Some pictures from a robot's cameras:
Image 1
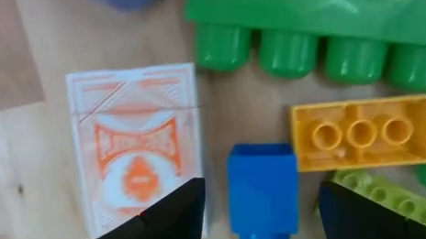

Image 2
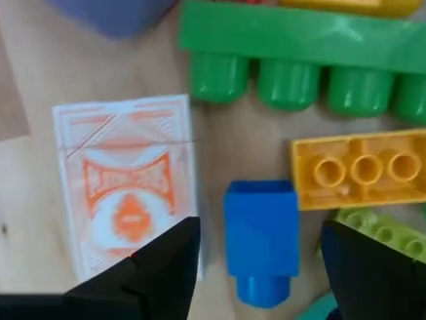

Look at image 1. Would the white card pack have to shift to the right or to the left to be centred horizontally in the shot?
right
